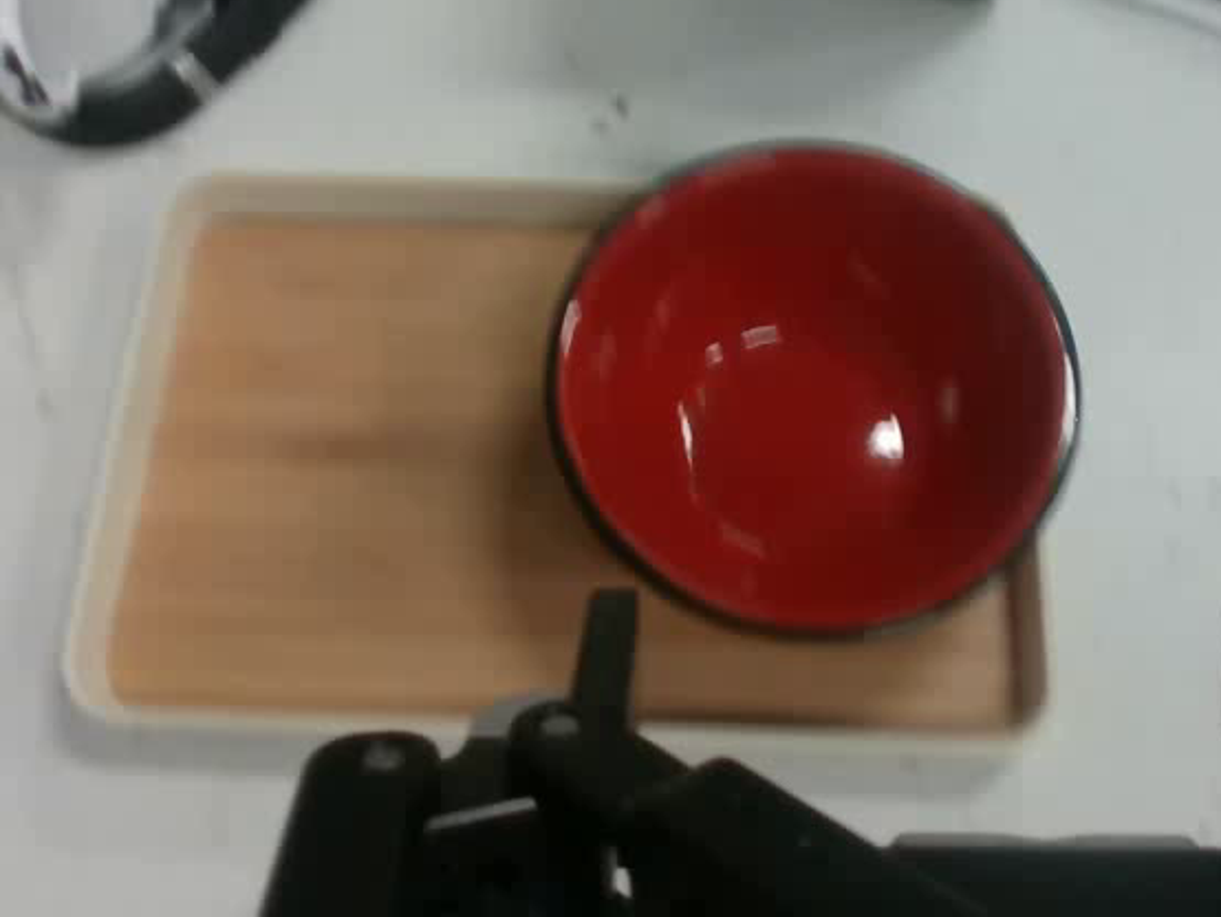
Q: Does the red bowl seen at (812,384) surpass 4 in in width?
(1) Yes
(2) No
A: (1)
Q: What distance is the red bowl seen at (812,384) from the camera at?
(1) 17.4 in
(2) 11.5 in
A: (1)
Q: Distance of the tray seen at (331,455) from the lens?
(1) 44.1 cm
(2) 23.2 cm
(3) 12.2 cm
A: (1)
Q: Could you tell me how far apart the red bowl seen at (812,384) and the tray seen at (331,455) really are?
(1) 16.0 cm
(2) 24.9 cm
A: (1)
